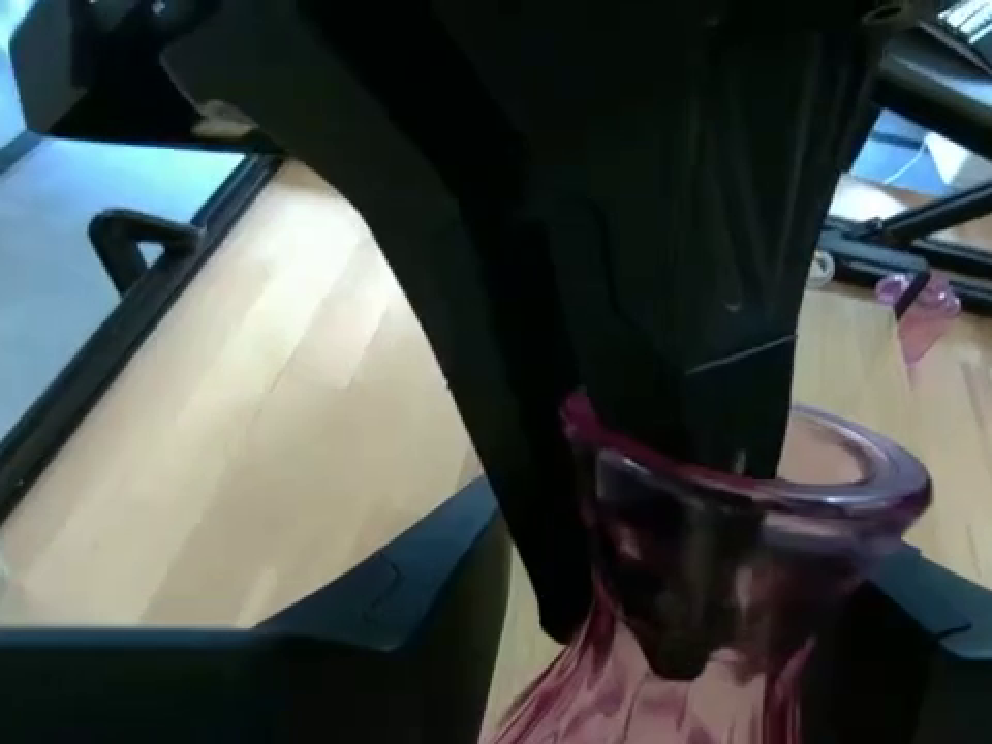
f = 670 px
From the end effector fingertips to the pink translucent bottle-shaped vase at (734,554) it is 43 millimetres.
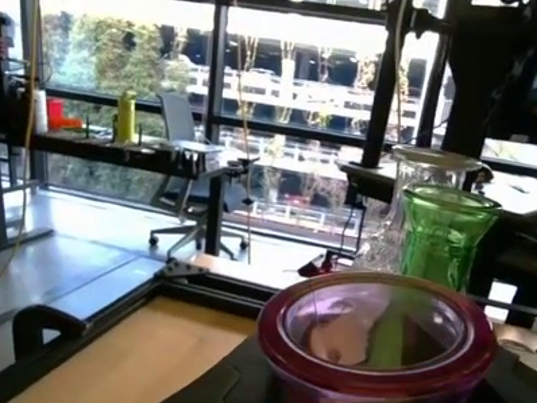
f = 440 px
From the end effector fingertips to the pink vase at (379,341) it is 18 millimetres.
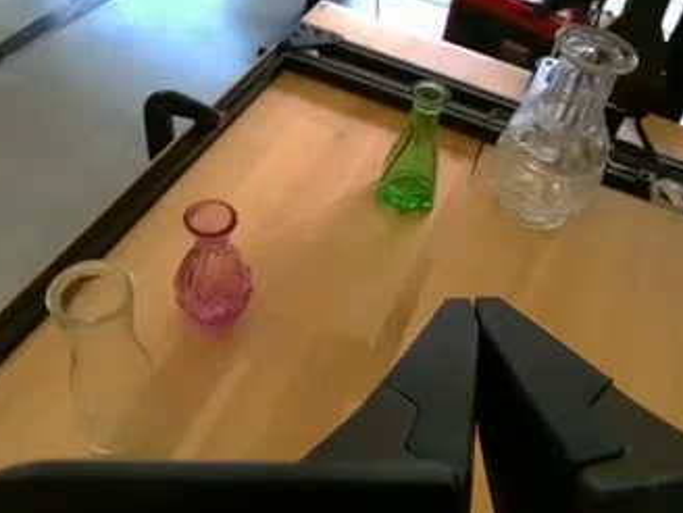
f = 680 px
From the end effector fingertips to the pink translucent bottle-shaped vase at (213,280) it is 425 millimetres.
